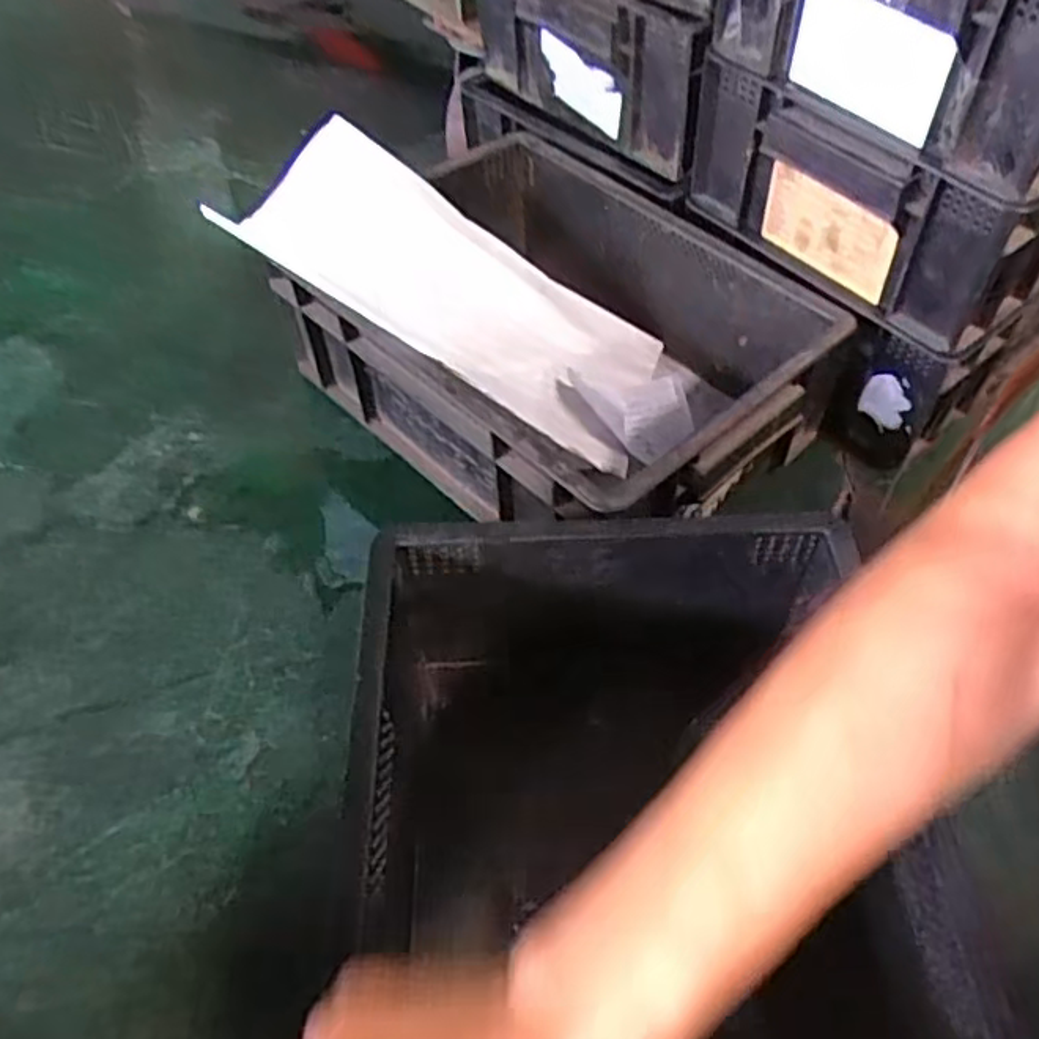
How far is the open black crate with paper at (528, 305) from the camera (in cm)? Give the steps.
Endpoints: (201, 206), (724, 497)
Actual span ≈ 42.4 cm
Span in the image = √((724 − 201)² + (497 − 206)²) = 599 px
Focal length ≈ 880 px
Distance = focal length × actual span / span in the image = 880 × 42.4 / 599 = 62.3 cm
